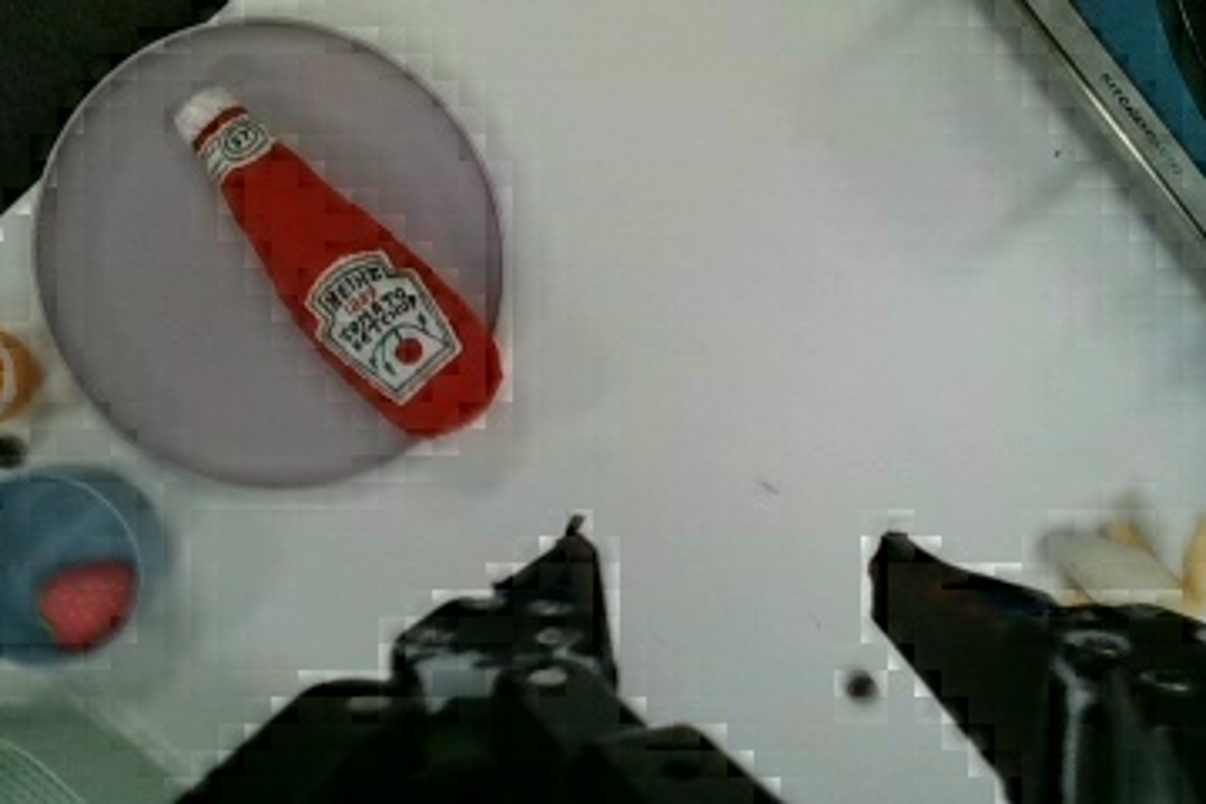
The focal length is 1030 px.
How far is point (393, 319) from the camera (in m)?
0.49
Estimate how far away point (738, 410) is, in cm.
56.2
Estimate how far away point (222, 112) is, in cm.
52.3
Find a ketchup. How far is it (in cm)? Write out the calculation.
Location: (343, 303)
Endpoints: (177, 113), (478, 414)
Size in pixels = √((478 - 177)² + (414 - 113)²) = 426 px
Physical size ≈ 21.5 cm
Depth = focal length × physical size / size in pixels = 1030 × 21.5 / 426 = 52.0 cm
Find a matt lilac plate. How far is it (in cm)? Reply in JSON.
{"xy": [152, 366], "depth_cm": 54.1}
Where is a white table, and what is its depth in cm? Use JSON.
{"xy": [822, 336], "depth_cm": 56.5}
